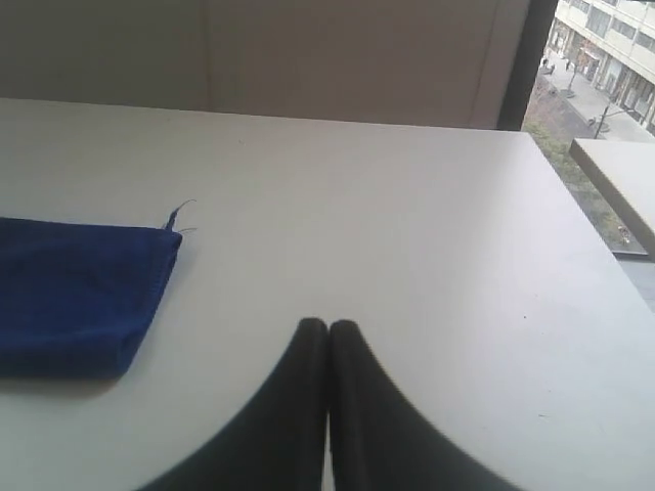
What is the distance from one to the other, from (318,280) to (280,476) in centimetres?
38.5

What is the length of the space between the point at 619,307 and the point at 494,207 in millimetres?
168

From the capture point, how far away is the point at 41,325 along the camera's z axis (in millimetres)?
375

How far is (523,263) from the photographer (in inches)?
18.74

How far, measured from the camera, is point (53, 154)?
2.042 ft

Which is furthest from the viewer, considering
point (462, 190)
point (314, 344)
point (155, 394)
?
point (462, 190)

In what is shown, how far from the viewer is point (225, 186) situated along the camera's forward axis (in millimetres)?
574

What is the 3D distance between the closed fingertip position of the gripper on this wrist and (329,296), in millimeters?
310

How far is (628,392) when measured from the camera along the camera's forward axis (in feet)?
1.17

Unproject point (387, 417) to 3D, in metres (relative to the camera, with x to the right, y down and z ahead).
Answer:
(0.009, 0.029, 0.077)

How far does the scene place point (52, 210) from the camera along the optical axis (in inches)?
20.50

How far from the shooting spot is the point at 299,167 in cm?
62.1

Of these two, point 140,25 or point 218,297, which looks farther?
point 140,25

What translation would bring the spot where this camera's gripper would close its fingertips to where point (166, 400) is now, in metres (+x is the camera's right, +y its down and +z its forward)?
(-0.106, 0.086, 0.218)

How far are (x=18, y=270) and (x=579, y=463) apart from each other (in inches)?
17.13

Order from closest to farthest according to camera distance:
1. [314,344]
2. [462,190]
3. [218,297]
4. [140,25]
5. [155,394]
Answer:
[314,344] < [155,394] < [218,297] < [462,190] < [140,25]

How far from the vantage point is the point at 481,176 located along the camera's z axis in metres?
0.62

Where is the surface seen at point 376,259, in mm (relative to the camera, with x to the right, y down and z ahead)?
(47, 34, 472)

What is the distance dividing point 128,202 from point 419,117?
0.64 m

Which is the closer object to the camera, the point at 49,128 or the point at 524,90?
the point at 49,128

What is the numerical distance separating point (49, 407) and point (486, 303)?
1.096 feet

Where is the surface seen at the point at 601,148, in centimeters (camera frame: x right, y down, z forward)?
(39.0, -10.6, 72.3)

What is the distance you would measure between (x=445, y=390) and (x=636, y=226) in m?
0.37

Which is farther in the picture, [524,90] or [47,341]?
[524,90]

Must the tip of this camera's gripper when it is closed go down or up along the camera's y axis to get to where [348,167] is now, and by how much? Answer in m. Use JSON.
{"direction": "up", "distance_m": 0.102}

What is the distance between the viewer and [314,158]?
2.110 ft

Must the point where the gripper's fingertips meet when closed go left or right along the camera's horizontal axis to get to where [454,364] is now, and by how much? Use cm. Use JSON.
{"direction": "right", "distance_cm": 9.5}
